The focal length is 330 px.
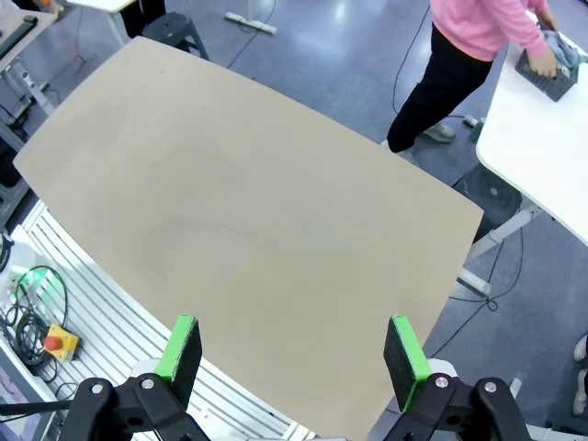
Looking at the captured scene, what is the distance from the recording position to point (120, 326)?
0.730 m

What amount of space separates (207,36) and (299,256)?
7.402 feet

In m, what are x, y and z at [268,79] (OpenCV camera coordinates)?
(-0.172, -0.952, 1.993)

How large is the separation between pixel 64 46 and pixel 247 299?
10.830 ft

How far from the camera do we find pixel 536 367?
1339 mm

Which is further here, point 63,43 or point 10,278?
point 63,43

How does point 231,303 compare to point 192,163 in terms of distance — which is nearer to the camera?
point 231,303

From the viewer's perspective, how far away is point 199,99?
31.64 inches

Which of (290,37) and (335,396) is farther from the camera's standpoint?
(290,37)

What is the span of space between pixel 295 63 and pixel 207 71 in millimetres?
1389

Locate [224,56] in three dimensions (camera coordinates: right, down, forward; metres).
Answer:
(-0.495, -1.197, 2.085)

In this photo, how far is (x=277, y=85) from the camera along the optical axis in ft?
6.460

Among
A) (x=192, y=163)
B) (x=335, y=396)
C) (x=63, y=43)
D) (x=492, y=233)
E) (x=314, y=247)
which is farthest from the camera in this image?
(x=63, y=43)

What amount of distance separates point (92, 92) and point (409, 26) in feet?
7.960

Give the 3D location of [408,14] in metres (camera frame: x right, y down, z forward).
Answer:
(0.962, -1.823, 2.320)

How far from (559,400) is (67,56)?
4.477m

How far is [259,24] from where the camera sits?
2156 millimetres

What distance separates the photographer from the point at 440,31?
92.8 cm

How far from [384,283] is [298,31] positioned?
220.6cm

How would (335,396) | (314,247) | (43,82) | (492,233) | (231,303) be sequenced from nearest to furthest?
1. (335,396)
2. (231,303)
3. (314,247)
4. (492,233)
5. (43,82)

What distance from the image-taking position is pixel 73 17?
2498 mm

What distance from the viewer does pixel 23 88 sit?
2070 mm

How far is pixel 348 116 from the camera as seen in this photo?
74.00 inches
